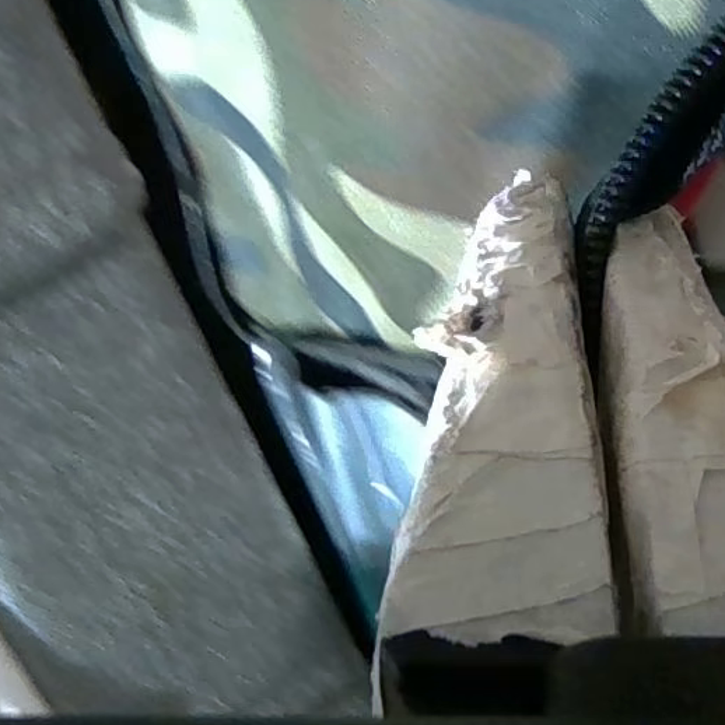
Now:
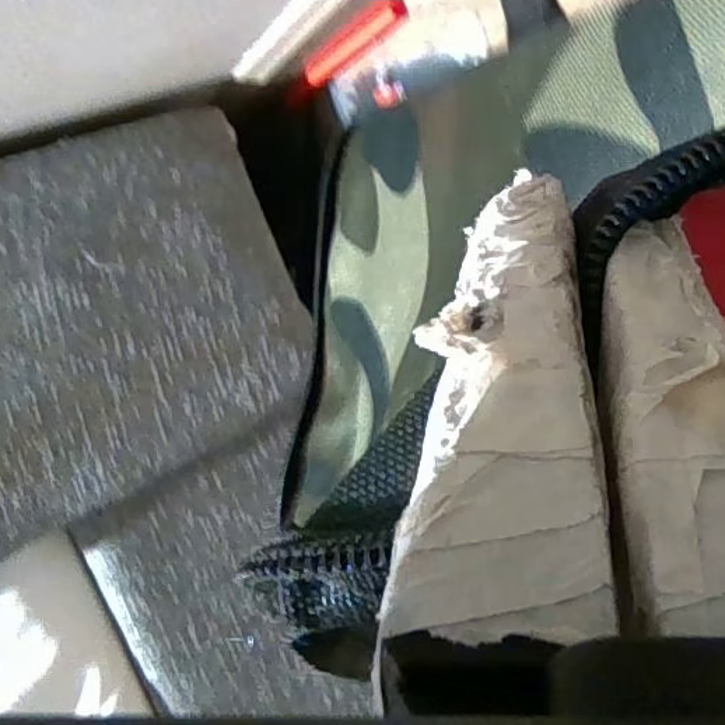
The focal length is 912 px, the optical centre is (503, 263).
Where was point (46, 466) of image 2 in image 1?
out of view
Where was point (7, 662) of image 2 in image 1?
out of view
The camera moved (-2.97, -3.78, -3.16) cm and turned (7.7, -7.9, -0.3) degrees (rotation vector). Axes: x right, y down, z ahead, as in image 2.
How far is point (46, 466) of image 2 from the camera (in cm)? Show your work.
Same point in image 1: out of view, so can't triangulate
Estimated depth: about 59.7 cm
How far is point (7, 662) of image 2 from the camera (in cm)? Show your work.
Same point in image 1: out of view, so can't triangulate
Estimated depth: about 60.5 cm
